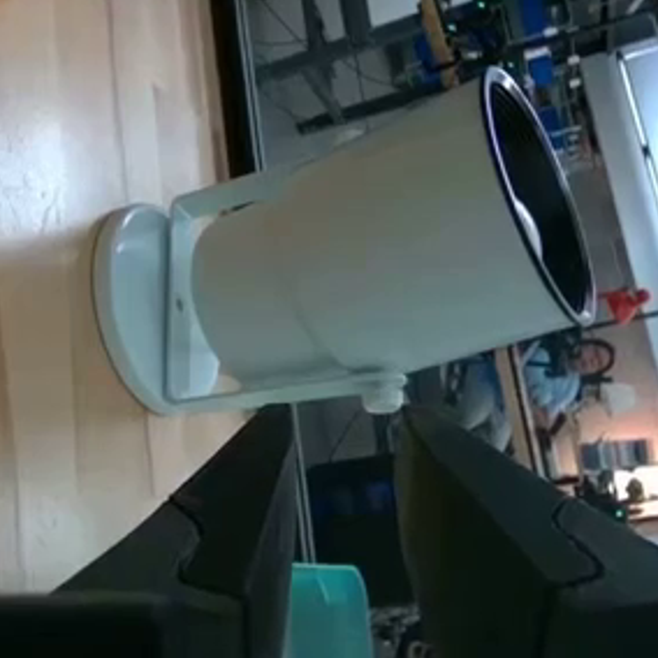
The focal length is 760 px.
the cylinder at pixel 408,262 longest visible dimension (inches) ... 7.0
the cylinder at pixel 408,262 camera distance (inches) ... 10.9
the cylinder at pixel 408,262 real width (inches) ... 3.7
